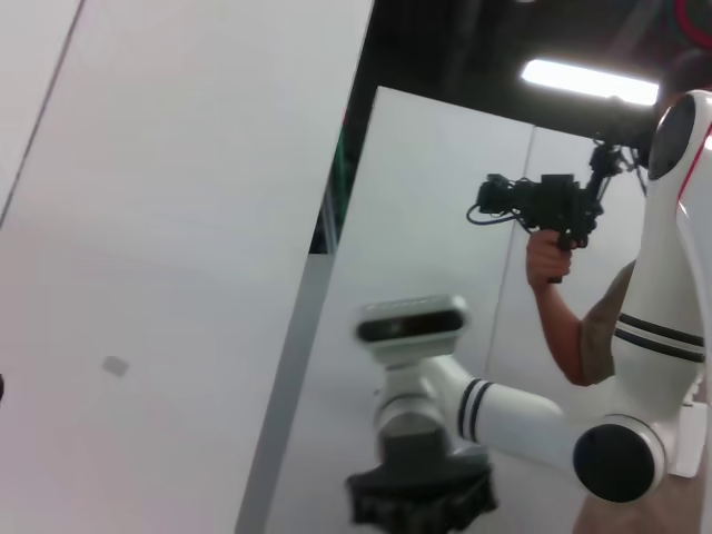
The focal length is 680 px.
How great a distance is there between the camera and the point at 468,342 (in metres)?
1.47

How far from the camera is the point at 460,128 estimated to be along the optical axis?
157.7cm

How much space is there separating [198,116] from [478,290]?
79.9 centimetres

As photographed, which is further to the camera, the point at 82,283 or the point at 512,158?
the point at 512,158

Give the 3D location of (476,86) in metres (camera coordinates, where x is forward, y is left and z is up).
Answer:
(4.016, -0.755, 1.088)

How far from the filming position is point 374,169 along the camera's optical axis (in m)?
1.53

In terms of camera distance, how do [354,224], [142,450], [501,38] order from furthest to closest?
[501,38] > [354,224] > [142,450]

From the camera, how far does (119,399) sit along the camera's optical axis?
2.800ft

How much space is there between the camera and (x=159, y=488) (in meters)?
0.84

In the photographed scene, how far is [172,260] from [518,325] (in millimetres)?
864

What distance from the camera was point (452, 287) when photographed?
1494mm

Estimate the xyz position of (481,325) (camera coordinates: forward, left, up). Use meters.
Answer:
(1.483, -0.290, -0.121)

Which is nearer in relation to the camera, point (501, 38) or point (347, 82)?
point (347, 82)

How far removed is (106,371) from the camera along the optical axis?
856 millimetres

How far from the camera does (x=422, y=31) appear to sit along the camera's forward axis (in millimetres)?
3980

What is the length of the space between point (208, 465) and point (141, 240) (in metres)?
0.30

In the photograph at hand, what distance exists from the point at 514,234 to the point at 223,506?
3.112ft

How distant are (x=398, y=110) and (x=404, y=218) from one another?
0.26 meters

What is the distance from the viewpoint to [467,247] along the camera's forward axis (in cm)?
151.7

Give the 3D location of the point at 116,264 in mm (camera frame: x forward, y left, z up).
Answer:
(878, 299, 8)

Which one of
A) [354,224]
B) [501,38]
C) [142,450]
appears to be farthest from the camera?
[501,38]

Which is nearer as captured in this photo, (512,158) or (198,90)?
(198,90)

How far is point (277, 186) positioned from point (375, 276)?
59.4 cm
